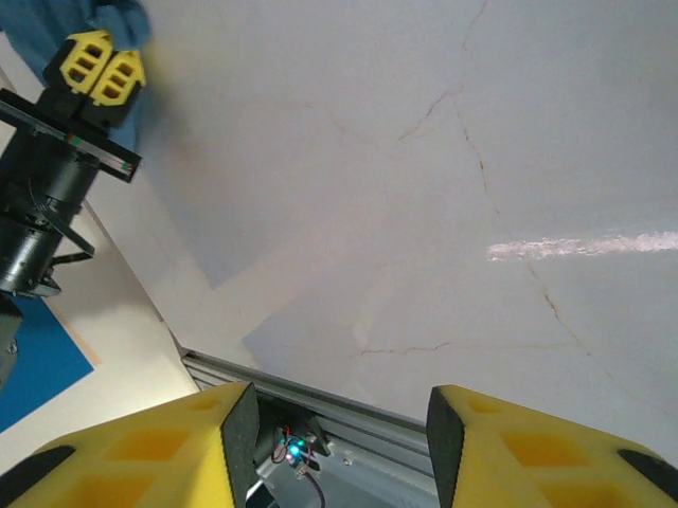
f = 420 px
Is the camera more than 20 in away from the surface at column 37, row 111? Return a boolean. false
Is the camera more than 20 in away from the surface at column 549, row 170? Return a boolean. false
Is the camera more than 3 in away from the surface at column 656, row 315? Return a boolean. true
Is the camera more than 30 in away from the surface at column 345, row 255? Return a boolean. false
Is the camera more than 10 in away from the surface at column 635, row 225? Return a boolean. false
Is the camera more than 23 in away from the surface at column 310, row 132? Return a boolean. false
